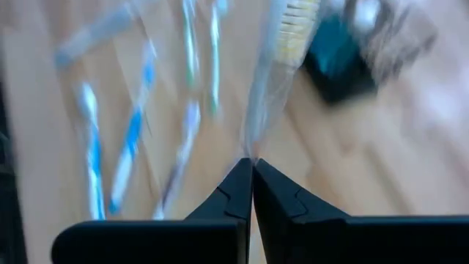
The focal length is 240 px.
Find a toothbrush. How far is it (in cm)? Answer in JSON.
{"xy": [134, 129], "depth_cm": 29.7}
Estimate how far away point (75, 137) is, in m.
0.289
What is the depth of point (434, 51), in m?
0.368
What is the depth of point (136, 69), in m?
0.322
